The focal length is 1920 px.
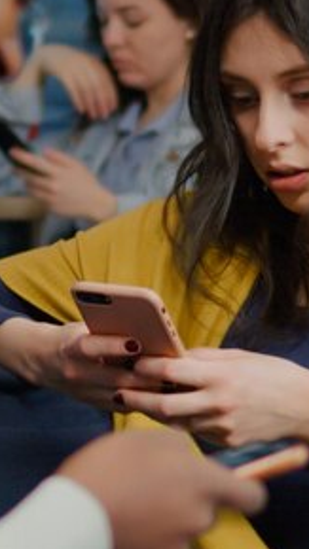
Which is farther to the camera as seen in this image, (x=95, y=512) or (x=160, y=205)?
(x=160, y=205)

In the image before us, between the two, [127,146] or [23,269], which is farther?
[127,146]

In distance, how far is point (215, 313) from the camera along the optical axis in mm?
1955

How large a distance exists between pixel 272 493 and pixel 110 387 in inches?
7.7

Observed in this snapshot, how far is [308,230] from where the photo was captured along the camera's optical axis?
1.97 m

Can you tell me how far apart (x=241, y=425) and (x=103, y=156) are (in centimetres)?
246

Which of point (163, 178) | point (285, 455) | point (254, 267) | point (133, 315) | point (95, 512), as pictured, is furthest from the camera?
point (163, 178)

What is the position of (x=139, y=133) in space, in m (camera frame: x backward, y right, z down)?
(-4.03, -0.03, -0.30)

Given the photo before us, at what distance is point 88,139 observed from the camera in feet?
13.8

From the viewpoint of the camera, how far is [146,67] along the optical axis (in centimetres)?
402

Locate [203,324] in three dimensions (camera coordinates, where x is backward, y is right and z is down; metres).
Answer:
(-1.95, 0.05, 0.05)

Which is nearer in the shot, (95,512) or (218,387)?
(95,512)

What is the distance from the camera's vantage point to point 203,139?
2021 mm

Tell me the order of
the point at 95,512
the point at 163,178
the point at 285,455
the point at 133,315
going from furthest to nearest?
the point at 163,178, the point at 133,315, the point at 285,455, the point at 95,512

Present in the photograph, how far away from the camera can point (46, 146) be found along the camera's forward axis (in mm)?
4341

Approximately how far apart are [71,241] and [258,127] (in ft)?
0.96

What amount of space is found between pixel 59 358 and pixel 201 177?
1.01ft

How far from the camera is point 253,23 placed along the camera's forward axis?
1906mm

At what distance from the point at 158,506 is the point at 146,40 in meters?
3.29

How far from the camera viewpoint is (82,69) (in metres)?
4.28

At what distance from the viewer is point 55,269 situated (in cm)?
206

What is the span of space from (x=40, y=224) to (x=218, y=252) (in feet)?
7.33

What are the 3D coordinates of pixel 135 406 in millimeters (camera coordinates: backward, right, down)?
(-1708, -17, 117)
